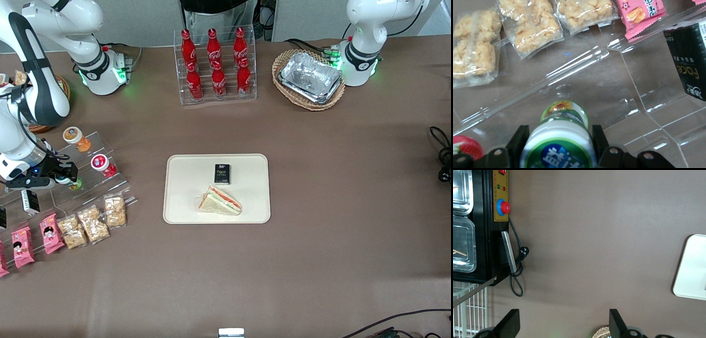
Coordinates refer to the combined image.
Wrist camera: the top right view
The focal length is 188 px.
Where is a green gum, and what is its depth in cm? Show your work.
Pixel: (559, 154)
Endpoints: (526, 142), (592, 142)
Apparent size = 592 − 526 = 66 px
True size ≈ 4.3 cm
Distance = focal length × true size / apparent size = 188 × 4.3 / 66 = 12.2 cm
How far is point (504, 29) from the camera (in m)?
0.263
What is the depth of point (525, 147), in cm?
12.0
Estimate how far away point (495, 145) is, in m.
0.303
